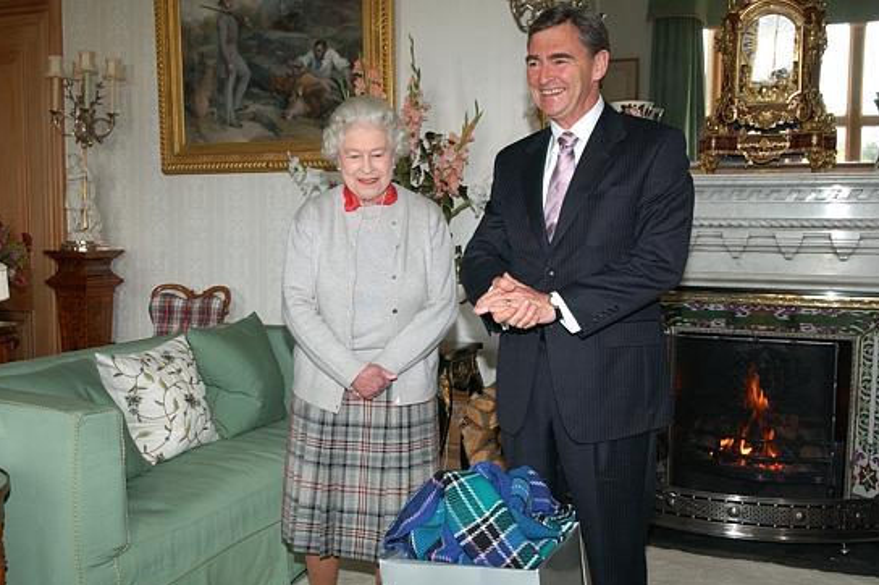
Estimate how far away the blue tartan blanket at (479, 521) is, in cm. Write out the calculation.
Opposite edges: (403, 507), (577, 523)
Real size ≈ 23.4 cm
Apparent size = √((577 − 403)² + (523 − 507)²) = 175 px
Focal length ≈ 930 px
Distance = focal length × real size / apparent size = 930 × 23.4 / 175 = 124.4 cm
